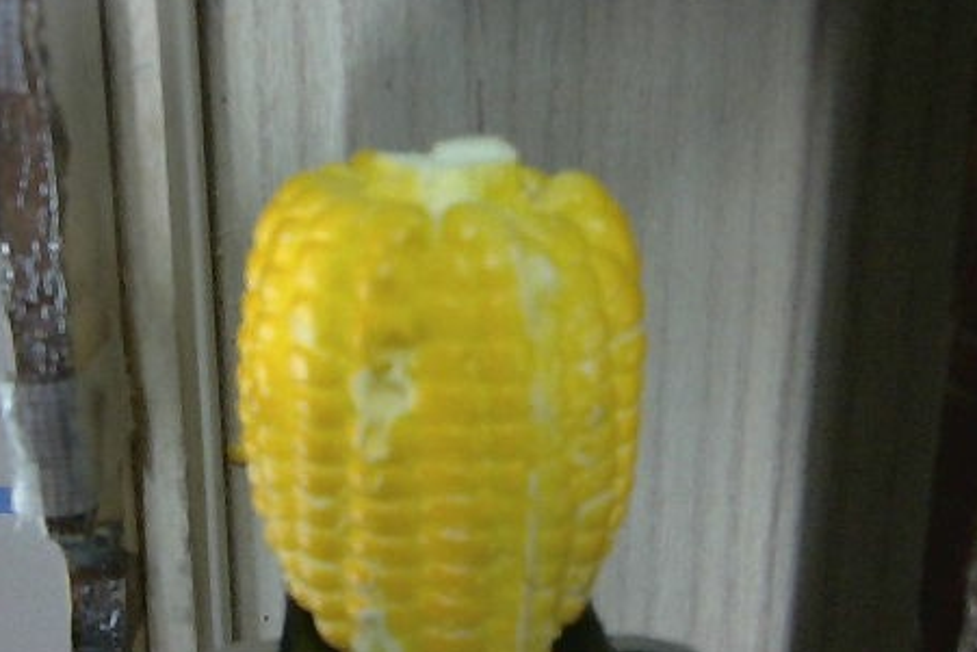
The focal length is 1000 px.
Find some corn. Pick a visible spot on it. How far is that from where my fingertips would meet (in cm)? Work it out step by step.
Where the fingertips would meet: pixel (426, 596), depth ~ 16.0 cm
Corn: pixel (440, 349), depth ~ 10.8 cm
Forward = object depth - fingertip depth = 10.8 - 16.0 = -5.2 cm
Right of the fingertips ~ -0.2 cm
Down from the fingertips ~ -4.5 cm
Straight-line distance = sqrt(forward**2 + right**2 + down**2) = sqrt((-5.2)**2 + (-0.2)**2 + (-4.5)**2) = 6.9 cm
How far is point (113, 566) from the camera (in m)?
0.164
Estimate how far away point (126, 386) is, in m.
0.167
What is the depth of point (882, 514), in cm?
21.9
